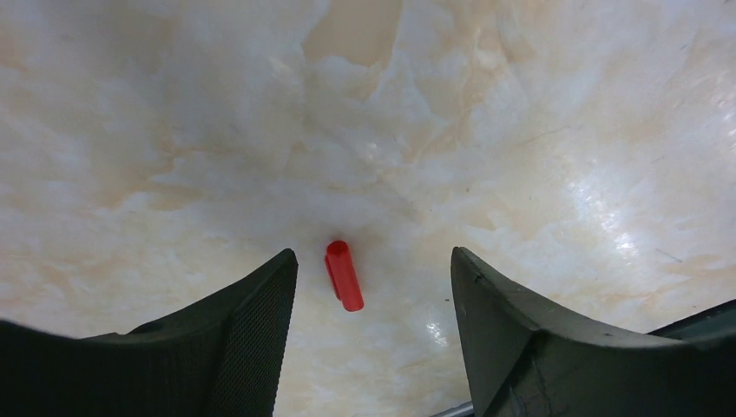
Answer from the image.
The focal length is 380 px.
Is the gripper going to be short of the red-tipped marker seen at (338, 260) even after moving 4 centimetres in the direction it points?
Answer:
nope
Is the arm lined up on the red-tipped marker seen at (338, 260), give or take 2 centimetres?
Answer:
nope
